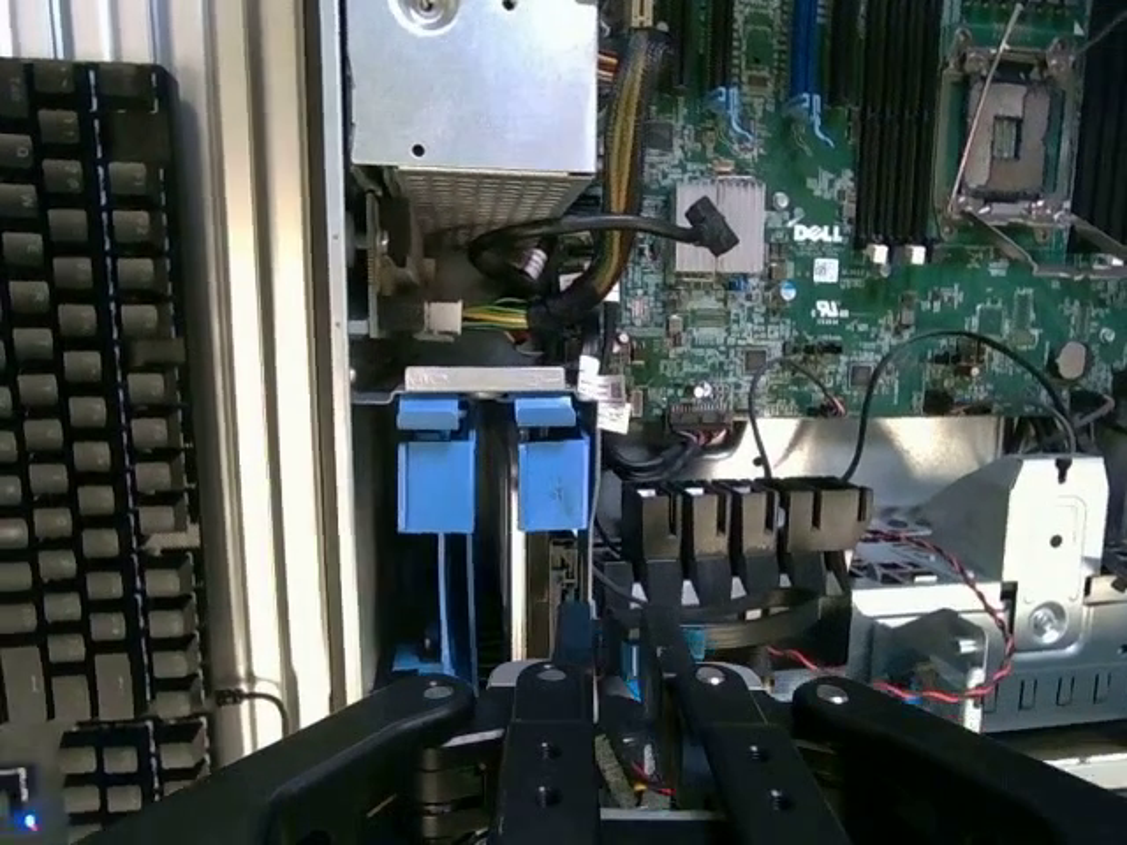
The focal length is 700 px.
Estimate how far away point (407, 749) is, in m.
0.094
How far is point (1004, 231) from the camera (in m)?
0.361
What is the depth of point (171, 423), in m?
0.301
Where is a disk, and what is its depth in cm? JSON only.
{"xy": [552, 479], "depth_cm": 19.9}
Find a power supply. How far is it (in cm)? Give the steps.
Position in the image: (472, 80)
Endpoints: (351, 121), (596, 121)
Apparent size = 596 − 351 = 245 px
Physical size ≈ 6.1 cm
Depth = focal length × physical size / apparent size = 700 × 6.1 / 245 = 17.4 cm
